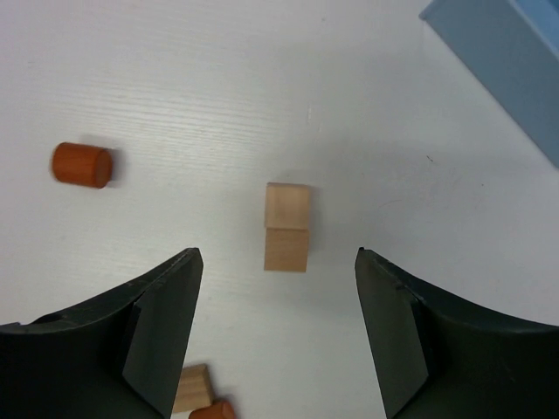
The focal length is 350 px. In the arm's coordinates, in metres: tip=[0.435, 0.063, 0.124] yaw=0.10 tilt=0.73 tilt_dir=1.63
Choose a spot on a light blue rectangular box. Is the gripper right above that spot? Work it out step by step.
Light blue rectangular box: at (502, 61)
Where the gripper would land: (273, 223)
Error right in the image ≈ 0.148 m
Error up in the image ≈ 0.104 m
Image right, in the arm's axes = (cos(yaw), sin(yaw)) = (cos(0.10), sin(0.10)) = (0.995, 0.100)
Image up, in the arm's axes = (-sin(yaw), cos(yaw)) = (-0.100, 0.995)
Move = error right × image right + error up × image up = 0.148 × (0.995, 0.100) + 0.104 × (-0.100, 0.995) = (0.137, 0.118) m
Goal = tip + move = (0.435, 0.063) + (0.137, 0.118) = (0.572, 0.181) m
Distance to move = √(0.137² + 0.118²) = 0.181 m
Lined up (within 0.02 m)? 0.181 ≥ 0.02, so no
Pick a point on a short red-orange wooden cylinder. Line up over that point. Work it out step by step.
Short red-orange wooden cylinder: at (81, 164)
Where the gripper would land: (273, 223)
Error right in the image ≈ -0.128 m
Error up in the image ≈ 0.041 m
Image right, in the arm's axes = (cos(yaw), sin(yaw)) = (cos(0.10), sin(0.10)) = (0.995, 0.100)
Image up, in the arm's axes = (-sin(yaw), cos(yaw)) = (-0.100, 0.995)
Move = error right × image right + error up × image up = -0.128 × (0.995, 0.100) + 0.041 × (-0.100, 0.995) = (-0.131, 0.028) m
Goal = tip + move = (0.435, 0.063) + (-0.131, 0.028) = (0.304, 0.091) m
Distance to move = √((-0.131)² + 0.028²) = 0.134 m
Already lined up (within 0.02 m)? 0.134 ≥ 0.02, so no
